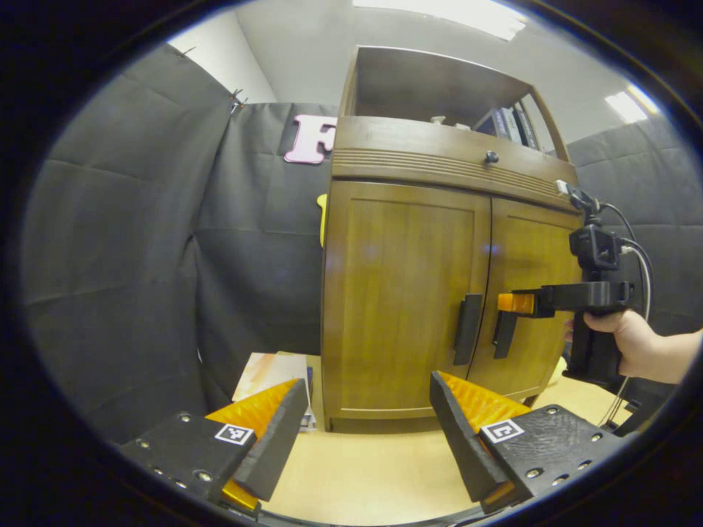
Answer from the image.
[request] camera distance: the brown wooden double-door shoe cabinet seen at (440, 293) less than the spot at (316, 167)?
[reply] yes
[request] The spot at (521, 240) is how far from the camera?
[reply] approx. 35.6 centimetres
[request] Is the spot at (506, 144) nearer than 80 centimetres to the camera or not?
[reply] yes
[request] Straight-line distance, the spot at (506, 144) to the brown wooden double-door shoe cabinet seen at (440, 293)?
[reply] approx. 37.8 centimetres
